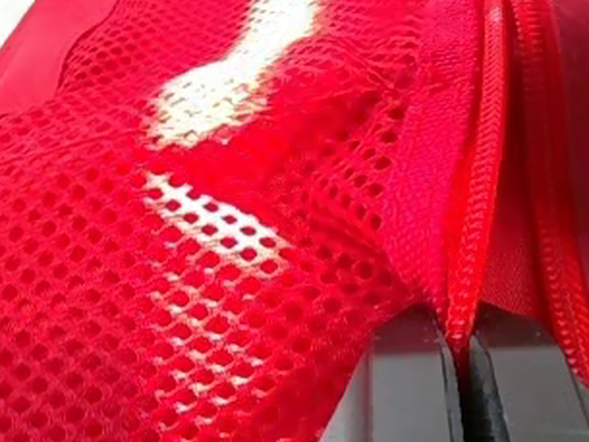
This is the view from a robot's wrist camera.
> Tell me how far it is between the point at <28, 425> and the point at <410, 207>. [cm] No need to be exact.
6 centimeters
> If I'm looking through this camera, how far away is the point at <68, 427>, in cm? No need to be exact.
11 centimeters
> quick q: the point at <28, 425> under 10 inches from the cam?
yes
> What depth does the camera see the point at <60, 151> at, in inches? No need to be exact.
6 inches
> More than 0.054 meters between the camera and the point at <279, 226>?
yes
